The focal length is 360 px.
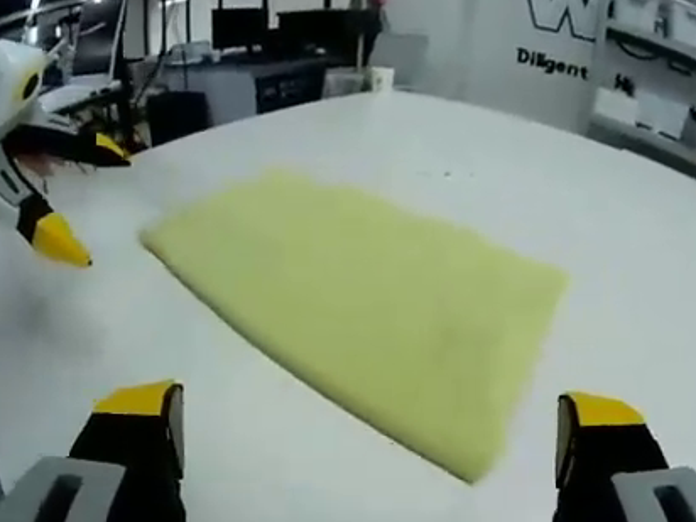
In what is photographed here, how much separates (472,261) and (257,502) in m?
0.262

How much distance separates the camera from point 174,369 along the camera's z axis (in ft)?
0.694

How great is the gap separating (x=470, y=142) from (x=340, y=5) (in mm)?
3374

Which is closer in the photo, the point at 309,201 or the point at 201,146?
the point at 309,201

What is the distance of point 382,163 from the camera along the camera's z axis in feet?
1.678

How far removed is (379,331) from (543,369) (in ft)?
0.396

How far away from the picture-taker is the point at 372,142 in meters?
0.591

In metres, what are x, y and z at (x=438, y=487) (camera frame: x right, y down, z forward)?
(0.046, 0.120, 0.156)

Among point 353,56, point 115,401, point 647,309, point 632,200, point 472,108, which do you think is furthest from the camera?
point 353,56

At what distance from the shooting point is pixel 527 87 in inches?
81.87

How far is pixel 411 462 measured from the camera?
0.556 feet

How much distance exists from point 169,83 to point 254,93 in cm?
104.0

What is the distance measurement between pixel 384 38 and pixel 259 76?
0.915 m

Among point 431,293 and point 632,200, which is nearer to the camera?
point 431,293

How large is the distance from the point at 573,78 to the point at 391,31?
53.74 inches

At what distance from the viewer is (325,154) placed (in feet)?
1.754

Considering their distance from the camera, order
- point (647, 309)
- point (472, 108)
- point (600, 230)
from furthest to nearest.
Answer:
point (472, 108)
point (600, 230)
point (647, 309)

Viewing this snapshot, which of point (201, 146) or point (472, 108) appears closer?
point (201, 146)

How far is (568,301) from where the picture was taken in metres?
0.270

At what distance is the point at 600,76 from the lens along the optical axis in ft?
4.464

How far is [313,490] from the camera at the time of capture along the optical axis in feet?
0.510

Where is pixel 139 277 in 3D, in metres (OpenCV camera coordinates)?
(-0.188, 0.019, 0.283)

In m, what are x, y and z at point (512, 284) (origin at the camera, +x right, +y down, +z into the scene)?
(0.143, 0.023, 0.288)
